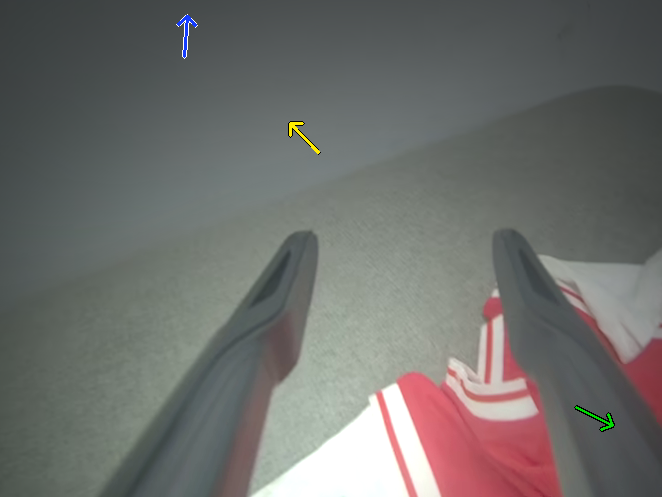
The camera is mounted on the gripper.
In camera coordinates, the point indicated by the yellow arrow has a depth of 576 millimeters.
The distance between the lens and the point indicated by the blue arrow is 466 millimeters.
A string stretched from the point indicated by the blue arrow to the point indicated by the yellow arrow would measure 163 millimeters.
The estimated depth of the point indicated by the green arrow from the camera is 57 millimeters.
